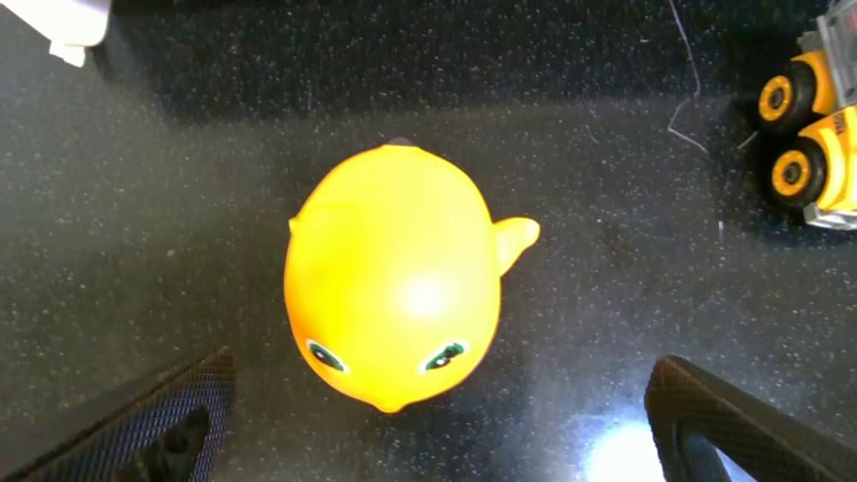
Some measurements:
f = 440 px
I'd like the distance from the camera to the toy at pixel x=399, y=256. Use centimetres. Tell me briefly.
Its depth is about 9.9 cm.
Can I get the width of the toy at pixel x=399, y=256, in centimetres? Tell me briefly.
My estimate is 5.9 cm.
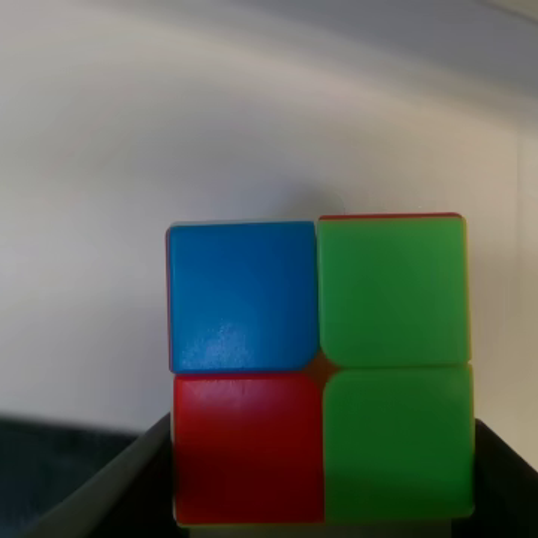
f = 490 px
I'd like the distance from the camera to the small colour cube at pixel x=241, y=266. Use centimetres. Tell me briefly.
Its depth is about 7.9 cm.
Can I get the width of the small colour cube at pixel x=241, y=266, in centimetres? Tell me briefly.
My estimate is 2.4 cm.
